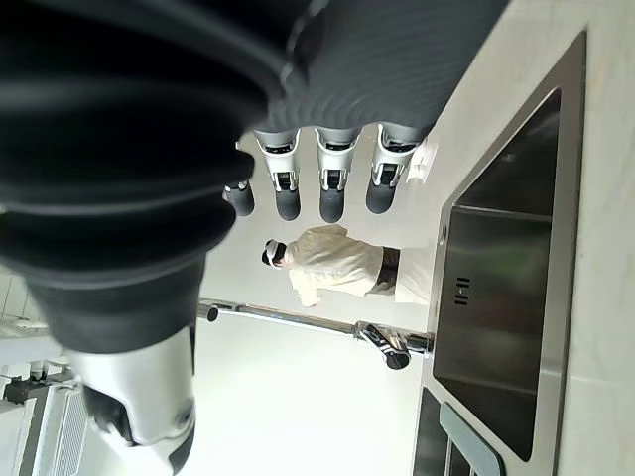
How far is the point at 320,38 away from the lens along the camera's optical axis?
6.1 centimetres

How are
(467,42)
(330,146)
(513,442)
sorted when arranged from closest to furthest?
1. (467,42)
2. (330,146)
3. (513,442)

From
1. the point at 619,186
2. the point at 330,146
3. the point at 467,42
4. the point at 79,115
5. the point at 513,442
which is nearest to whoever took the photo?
the point at 79,115

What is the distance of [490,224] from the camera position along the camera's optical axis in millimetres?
525

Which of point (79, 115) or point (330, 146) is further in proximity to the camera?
point (330, 146)

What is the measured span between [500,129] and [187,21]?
1.545ft

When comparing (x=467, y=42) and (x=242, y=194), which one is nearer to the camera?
(x=467, y=42)

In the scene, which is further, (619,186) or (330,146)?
(619,186)

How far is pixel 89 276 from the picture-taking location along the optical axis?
5.1 centimetres

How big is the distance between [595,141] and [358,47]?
0.230 meters

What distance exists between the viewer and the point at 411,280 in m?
0.901

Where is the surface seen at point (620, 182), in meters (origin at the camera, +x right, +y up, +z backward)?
(0.186, 0.044, -0.176)

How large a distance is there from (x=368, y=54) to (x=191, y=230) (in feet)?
0.177

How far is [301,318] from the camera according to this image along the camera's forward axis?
0.602m

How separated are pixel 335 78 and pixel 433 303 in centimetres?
56.6

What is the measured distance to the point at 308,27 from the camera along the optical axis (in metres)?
0.058

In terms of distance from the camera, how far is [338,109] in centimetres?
8.4

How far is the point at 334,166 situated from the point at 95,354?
131 mm

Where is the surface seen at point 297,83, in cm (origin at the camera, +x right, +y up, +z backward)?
(-0.1, 3.9, -7.0)

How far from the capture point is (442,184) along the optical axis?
2.334 ft

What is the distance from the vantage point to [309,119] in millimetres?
89

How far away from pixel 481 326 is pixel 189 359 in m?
0.552

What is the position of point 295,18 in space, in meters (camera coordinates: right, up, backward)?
(-0.001, 0.043, -0.055)
